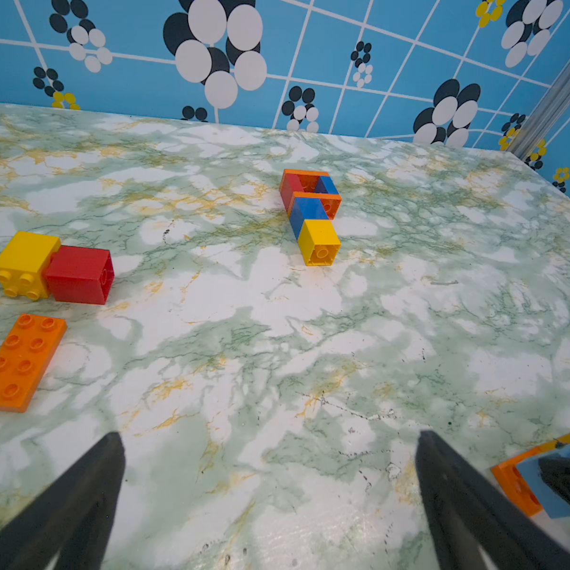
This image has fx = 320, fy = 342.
1. Reading the image from its right edge, does the pale blue brick at pixel (550, 492) come later than the yellow brick at pixel (24, 263)?
no
2. If you nudge a selection box from the yellow brick at pixel (24, 263) to the pale blue brick at pixel (550, 492) on this image using arrow keys, do you press right or left?
right
3. To protect a centred gripper from the red brick at pixel (81, 274), on which side should a bumper pad go, left or right?
left
4. Which of the pale blue brick at pixel (550, 492) or the red brick at pixel (81, 274) has the larger y coordinate if y increases upward in the image?
the red brick
5. In standard image coordinates, where y grows downward, which of the red brick at pixel (81, 274) or the pale blue brick at pixel (550, 492) has the smaller y value?
the red brick
